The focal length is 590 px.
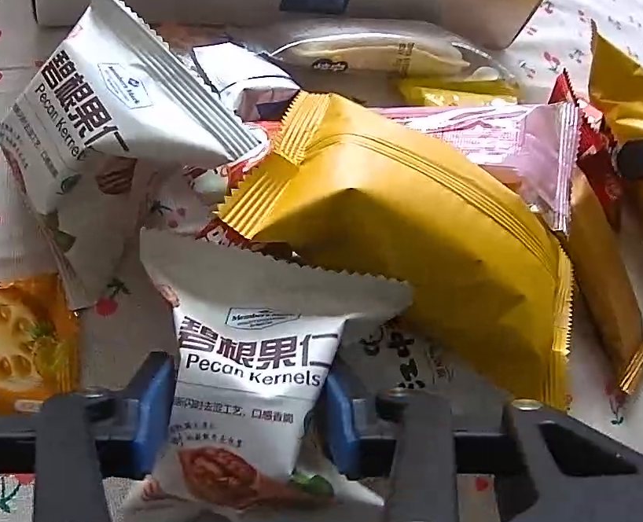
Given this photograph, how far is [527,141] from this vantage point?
0.188 meters

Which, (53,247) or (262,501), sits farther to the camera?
(53,247)

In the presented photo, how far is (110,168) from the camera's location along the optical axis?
0.509ft

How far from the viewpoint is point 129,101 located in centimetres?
15.0

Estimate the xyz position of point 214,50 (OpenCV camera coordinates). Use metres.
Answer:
(-0.037, -0.075, 0.196)

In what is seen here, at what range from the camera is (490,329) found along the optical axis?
160 mm

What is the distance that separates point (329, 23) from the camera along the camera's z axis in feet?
0.759

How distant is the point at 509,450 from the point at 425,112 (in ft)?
0.445

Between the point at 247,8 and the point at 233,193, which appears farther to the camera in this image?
the point at 247,8

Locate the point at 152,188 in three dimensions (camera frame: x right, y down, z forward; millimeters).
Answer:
(-52, -22, 174)

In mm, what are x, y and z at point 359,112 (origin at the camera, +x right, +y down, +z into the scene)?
(12, -46, 179)

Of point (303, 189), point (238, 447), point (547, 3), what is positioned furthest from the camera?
point (547, 3)

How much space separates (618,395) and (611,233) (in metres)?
0.067

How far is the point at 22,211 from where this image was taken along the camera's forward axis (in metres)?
0.182

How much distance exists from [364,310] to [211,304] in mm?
38

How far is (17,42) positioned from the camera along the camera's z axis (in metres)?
0.212

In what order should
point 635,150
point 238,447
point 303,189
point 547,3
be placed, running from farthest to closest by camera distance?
point 547,3, point 635,150, point 303,189, point 238,447

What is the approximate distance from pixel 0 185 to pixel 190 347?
0.107 m

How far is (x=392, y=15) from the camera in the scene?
26.3 centimetres

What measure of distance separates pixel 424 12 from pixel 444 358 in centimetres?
17.1

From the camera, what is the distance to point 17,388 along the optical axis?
149 mm

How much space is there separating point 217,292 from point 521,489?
89 millimetres
